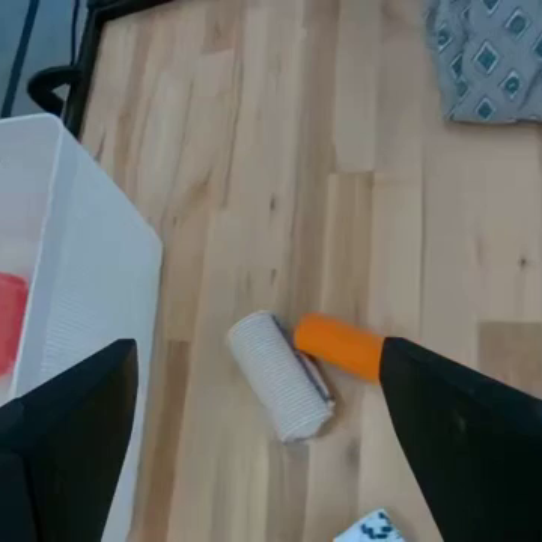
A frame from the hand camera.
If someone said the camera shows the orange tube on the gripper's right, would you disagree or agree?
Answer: agree
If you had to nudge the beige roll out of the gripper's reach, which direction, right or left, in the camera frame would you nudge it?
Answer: right
